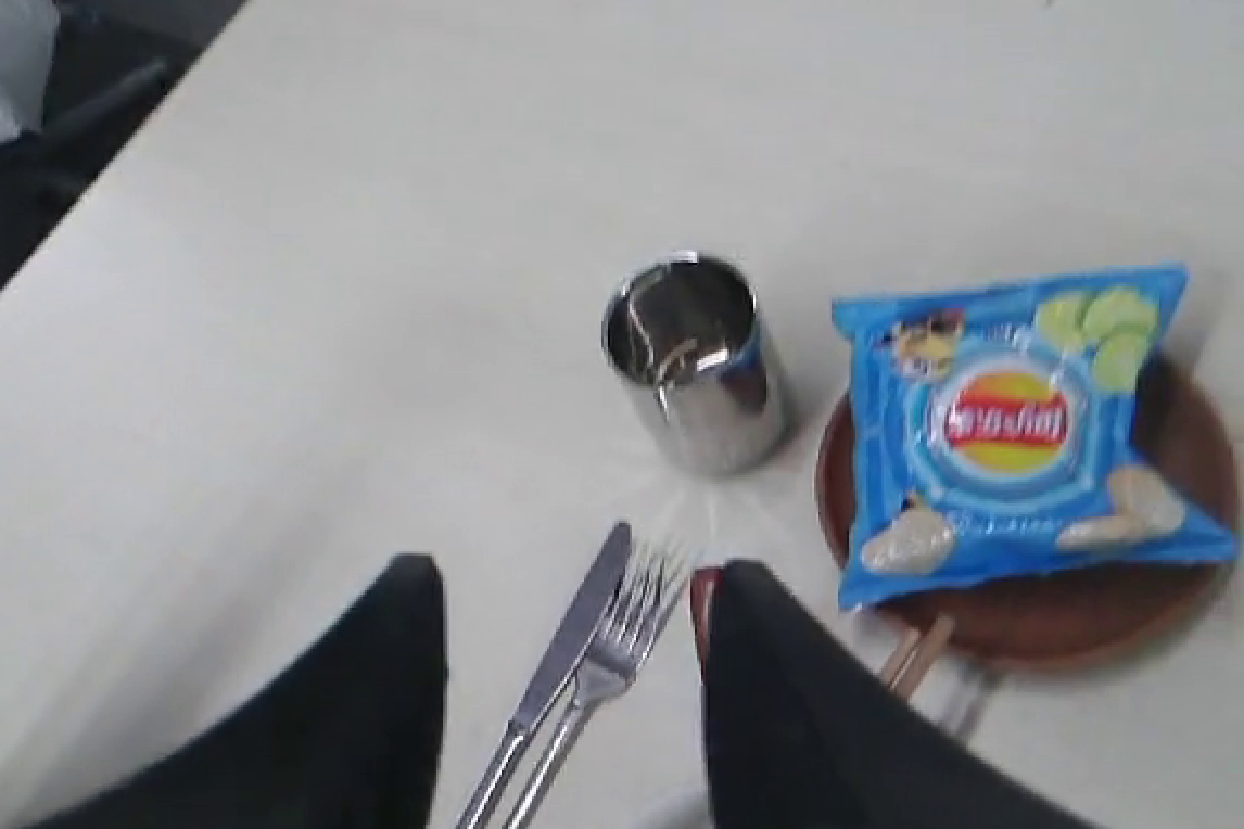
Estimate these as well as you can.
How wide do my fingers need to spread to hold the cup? 2.4 inches
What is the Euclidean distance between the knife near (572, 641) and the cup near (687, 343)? 5.5 inches
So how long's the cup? 4.0 inches
